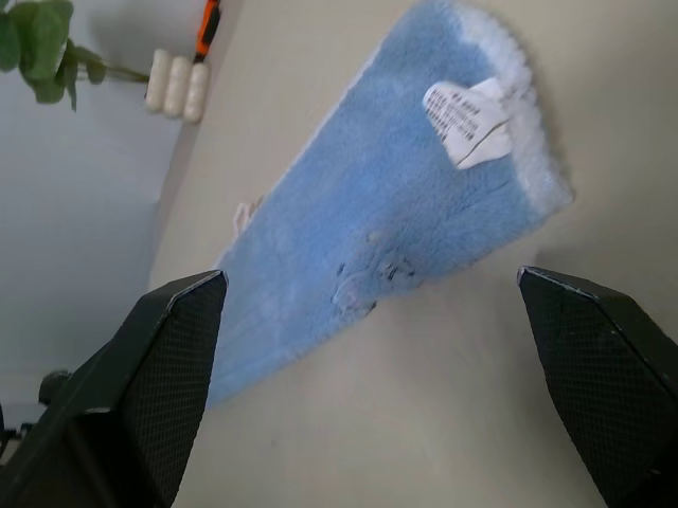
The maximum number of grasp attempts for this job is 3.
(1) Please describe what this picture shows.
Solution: The picture shows a blue fuzzy cloth with a white tag lying on a pale surface between two dark gripper fingers, with green leaves and a cream ribbed object near the upper left.
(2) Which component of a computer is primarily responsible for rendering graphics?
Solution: The graphics processing unit (GPU)
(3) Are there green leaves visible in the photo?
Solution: Yes, there are.
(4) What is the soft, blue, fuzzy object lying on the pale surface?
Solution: It is a blue cloth that resembles a small towel.
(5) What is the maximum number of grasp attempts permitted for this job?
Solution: 3 attempts
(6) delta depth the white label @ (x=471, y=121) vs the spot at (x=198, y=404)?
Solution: 0.045 metres
